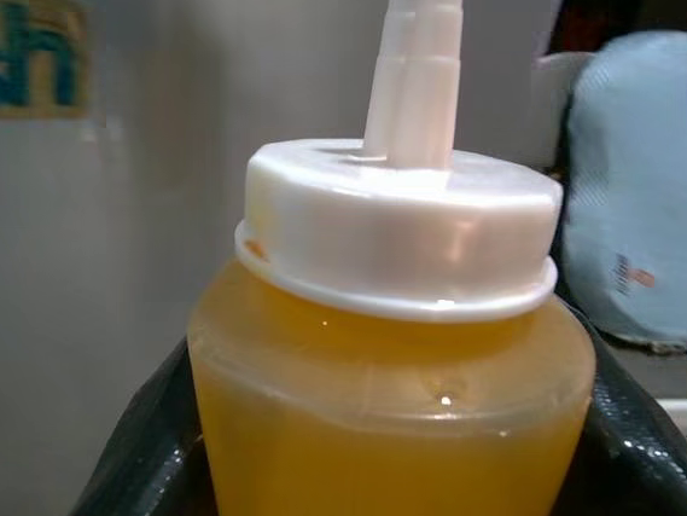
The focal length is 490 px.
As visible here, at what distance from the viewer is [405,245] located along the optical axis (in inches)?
2.10

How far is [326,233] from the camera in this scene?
54 millimetres

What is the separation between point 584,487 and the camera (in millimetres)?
59

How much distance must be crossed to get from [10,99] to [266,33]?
0.329 feet

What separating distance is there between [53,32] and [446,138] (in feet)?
0.564

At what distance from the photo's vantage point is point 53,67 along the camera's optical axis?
17.5cm

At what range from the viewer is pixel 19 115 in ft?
0.587

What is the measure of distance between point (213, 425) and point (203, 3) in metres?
0.179

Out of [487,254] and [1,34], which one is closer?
[487,254]

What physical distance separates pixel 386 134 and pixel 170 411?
0.044 meters

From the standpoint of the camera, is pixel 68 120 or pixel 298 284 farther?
pixel 68 120

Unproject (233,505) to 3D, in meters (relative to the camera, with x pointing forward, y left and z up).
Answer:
(0.058, 0.013, -0.030)

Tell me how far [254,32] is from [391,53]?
16.0cm

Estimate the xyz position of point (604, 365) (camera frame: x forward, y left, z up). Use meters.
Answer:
(0.064, -0.035, -0.014)

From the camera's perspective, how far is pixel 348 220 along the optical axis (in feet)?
0.174

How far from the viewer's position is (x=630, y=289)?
2.193ft

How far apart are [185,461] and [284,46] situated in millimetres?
190

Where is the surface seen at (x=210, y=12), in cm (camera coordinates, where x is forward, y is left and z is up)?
(18.9, 5.2, 9.6)

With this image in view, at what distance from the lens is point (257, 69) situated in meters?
0.208

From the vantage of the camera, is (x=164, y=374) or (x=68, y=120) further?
(x=68, y=120)

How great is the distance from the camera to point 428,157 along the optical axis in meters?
0.060
